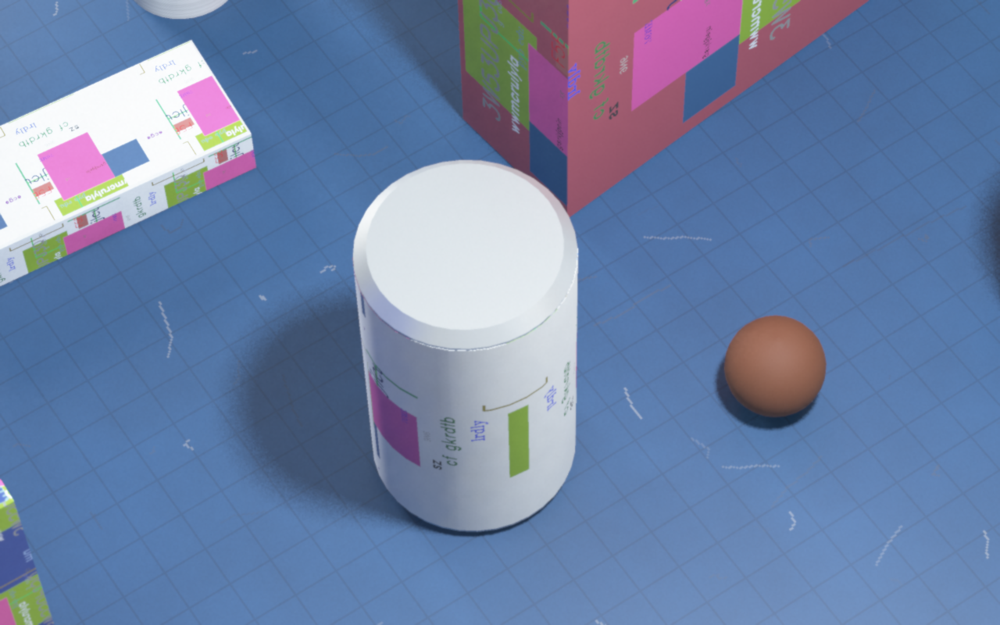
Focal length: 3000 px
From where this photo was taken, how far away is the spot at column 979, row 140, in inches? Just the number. 41.1
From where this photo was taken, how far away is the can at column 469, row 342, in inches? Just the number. 34.0
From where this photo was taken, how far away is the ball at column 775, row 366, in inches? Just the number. 37.8
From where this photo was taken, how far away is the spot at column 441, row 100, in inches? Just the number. 41.5
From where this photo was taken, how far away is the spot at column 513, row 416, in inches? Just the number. 35.6
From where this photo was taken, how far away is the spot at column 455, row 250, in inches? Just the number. 34.5
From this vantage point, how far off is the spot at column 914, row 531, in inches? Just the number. 37.9
